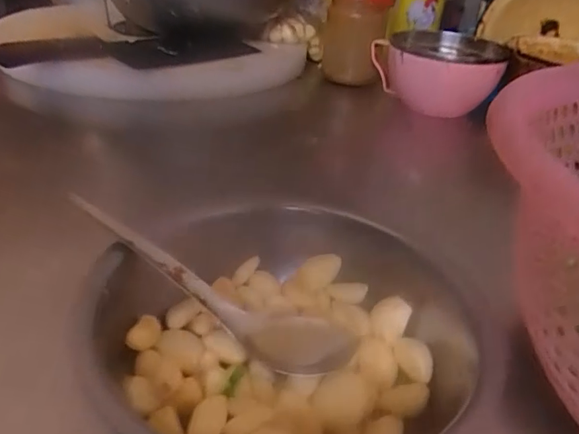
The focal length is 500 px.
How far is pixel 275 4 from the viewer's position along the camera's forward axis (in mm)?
742

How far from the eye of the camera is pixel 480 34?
690mm

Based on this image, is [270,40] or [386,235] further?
[270,40]

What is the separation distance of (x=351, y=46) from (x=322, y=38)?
48mm

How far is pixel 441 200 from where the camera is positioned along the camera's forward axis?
0.691m

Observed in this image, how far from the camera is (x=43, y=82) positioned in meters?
0.619

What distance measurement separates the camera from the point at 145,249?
0.822ft

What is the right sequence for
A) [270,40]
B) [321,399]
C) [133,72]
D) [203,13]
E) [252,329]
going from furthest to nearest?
[270,40]
[203,13]
[133,72]
[252,329]
[321,399]

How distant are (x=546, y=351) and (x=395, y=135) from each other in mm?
487

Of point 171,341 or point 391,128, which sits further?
point 391,128

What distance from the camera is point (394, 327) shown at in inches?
10.50

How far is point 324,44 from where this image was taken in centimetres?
80.8

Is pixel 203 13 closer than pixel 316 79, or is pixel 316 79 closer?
pixel 203 13

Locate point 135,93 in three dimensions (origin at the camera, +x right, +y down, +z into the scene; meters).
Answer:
(-0.191, -0.153, 0.619)

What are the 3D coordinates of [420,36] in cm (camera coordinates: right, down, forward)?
(18.3, -25.1, 69.2)

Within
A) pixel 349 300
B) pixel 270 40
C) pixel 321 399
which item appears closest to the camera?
pixel 321 399

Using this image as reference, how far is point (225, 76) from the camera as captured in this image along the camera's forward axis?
2.087 ft

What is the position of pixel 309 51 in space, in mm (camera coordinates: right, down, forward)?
(33, -267, 804)

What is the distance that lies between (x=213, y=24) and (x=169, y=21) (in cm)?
5.9

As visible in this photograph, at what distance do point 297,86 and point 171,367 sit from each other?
1.990 ft

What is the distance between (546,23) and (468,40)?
4.46 inches

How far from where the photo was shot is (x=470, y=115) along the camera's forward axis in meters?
0.641

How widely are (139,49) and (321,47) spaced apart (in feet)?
0.961
